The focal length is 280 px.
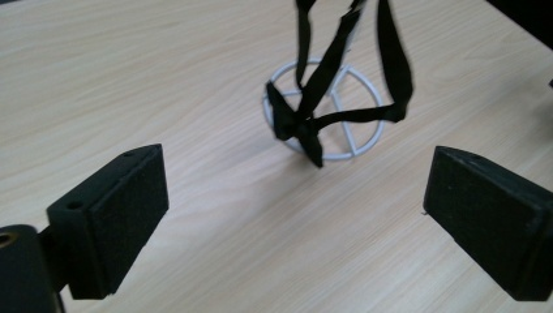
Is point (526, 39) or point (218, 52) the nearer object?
point (218, 52)

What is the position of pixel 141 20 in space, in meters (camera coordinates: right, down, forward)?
(-0.170, -0.172, 0.353)

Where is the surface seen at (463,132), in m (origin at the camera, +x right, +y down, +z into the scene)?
(0.219, -0.029, 0.329)

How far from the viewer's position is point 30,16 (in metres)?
0.336

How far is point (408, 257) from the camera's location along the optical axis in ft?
0.839

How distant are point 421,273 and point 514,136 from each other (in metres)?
0.218

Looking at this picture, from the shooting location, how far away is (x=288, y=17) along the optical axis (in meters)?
0.385

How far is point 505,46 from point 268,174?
0.409 m

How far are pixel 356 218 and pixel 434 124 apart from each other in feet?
0.519

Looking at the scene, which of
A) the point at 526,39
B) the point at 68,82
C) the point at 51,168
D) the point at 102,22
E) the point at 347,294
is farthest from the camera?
the point at 526,39

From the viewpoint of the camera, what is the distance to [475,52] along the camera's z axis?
1.300 ft

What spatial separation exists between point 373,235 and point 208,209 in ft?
0.506

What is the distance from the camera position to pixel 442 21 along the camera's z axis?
1.378ft

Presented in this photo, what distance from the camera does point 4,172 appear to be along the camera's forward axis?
252mm

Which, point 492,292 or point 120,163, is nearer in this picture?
point 120,163

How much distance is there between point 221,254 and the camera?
0.786ft

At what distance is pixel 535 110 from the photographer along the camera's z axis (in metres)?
0.360

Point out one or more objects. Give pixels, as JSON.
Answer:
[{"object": "bow tie", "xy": [300, 123]}]
